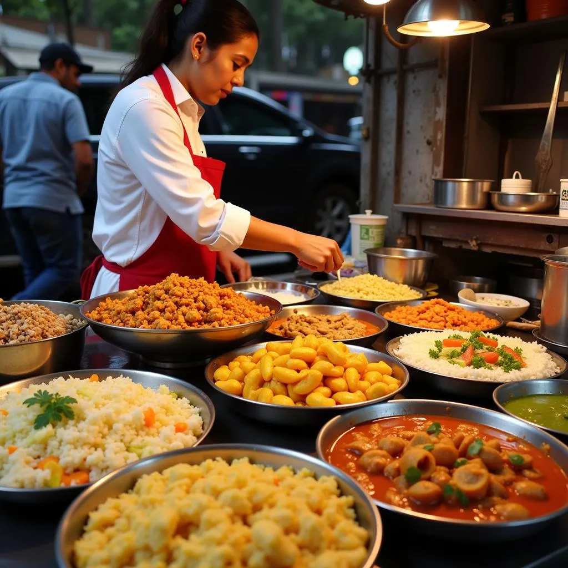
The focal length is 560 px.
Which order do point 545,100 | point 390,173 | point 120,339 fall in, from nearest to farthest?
point 120,339
point 545,100
point 390,173

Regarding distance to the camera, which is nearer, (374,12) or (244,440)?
(244,440)

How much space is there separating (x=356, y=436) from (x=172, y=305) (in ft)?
2.46

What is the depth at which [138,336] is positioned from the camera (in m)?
1.71

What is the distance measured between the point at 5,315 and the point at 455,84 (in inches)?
124

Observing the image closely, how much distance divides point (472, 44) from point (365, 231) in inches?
53.6

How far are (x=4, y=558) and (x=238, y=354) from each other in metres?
0.92

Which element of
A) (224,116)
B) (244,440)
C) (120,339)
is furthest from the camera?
(224,116)

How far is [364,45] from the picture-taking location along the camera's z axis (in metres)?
4.34

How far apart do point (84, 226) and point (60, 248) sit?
135cm

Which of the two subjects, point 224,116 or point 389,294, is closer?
point 389,294

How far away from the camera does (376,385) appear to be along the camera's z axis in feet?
4.96

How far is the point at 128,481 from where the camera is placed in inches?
42.6

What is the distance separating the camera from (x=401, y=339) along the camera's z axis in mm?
2102

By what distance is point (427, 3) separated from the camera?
244 centimetres

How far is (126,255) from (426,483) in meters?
1.66

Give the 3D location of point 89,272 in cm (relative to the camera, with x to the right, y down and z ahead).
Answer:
(-91, -6, 262)

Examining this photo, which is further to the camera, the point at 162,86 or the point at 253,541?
the point at 162,86

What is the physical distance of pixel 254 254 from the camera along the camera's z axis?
309 inches

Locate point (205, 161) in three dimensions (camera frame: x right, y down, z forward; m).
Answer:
(-0.34, -0.53, 2.43)

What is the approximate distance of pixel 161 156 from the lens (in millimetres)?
2023

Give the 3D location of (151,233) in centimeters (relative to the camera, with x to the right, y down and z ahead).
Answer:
(-55, -21, 234)

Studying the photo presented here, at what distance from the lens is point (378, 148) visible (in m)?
4.47
